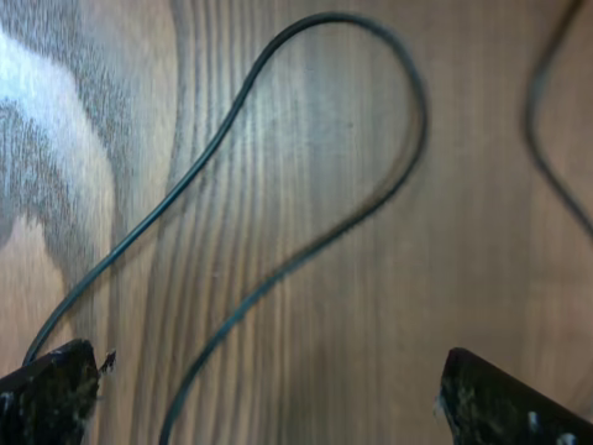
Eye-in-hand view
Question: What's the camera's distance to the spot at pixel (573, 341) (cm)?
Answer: 20.6 cm

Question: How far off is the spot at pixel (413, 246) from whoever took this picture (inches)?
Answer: 7.5 in

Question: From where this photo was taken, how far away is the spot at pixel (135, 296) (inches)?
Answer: 6.7 in

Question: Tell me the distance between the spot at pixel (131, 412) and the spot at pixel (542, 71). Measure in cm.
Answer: 24.9 cm

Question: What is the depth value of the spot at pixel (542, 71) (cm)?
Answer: 19.9 cm

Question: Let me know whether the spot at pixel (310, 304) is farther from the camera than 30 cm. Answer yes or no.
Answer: no

